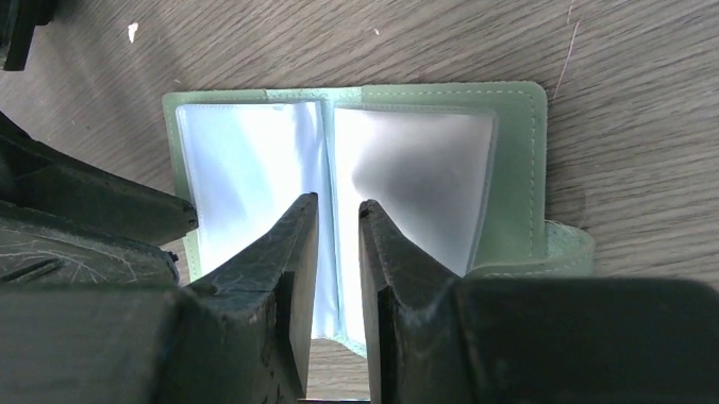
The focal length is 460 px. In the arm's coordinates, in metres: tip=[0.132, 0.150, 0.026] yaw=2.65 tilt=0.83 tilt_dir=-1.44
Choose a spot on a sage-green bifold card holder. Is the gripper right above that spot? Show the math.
Sage-green bifold card holder: pixel (432, 149)
Going straight down, the gripper lands at: (370, 192)
Offset right in the picture ~ 0.024 m
Offset up in the picture ~ 0.020 m
Picture right, in the arm's axes = (cos(yaw), sin(yaw)) = (cos(2.65), sin(2.65)) = (-0.882, 0.472)
Picture up, in the arm's axes = (-sin(yaw), cos(yaw)) = (-0.472, -0.882)
Move = offset right * picture right + offset up * picture up = 0.024 * (-0.882, 0.472) + 0.020 * (-0.472, -0.882) = (-0.031, -0.006) m
Goal = tip + move = (0.132, 0.150) + (-0.031, -0.006) = (0.101, 0.144) m
Distance to move = sqrt((-0.031)**2 + (-0.006)**2) = 0.032 m
Lined up (within 0.02 m)? 0.032 >= 0.02, so no
